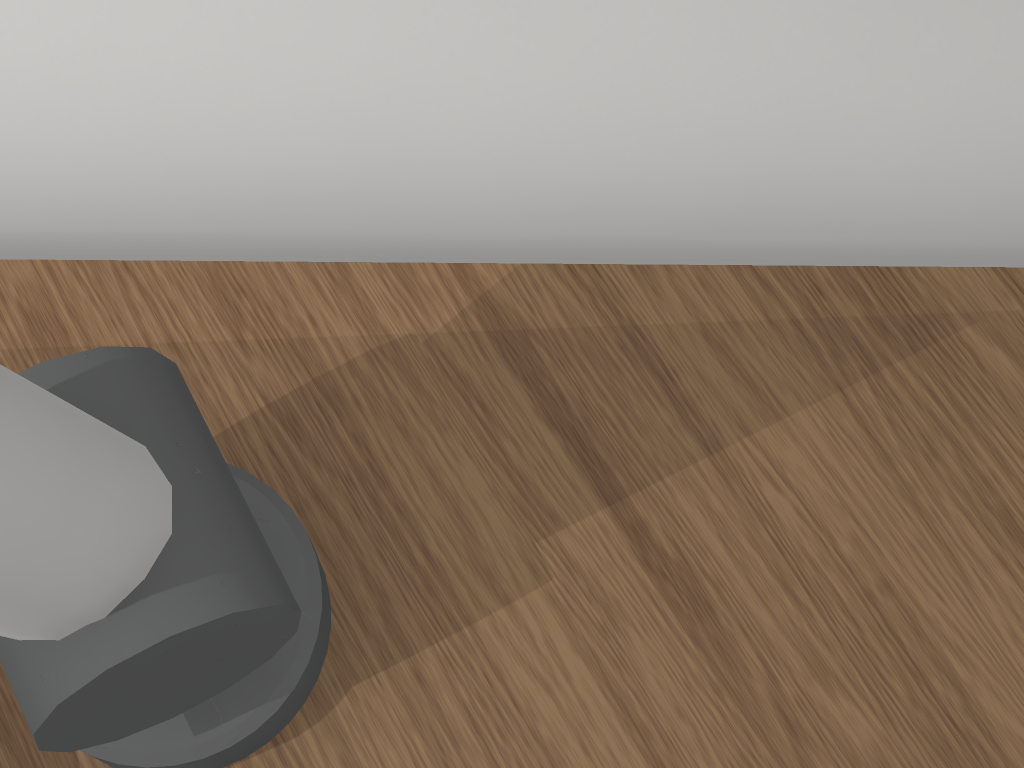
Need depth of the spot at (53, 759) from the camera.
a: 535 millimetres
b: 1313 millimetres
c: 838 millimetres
a
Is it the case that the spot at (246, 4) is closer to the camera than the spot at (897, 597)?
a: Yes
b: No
a
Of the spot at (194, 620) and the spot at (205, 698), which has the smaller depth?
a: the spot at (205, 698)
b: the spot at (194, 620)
b
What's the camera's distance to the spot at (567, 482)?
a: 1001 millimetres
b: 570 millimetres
b
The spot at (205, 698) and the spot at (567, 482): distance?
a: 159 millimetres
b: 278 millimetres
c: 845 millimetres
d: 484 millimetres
a
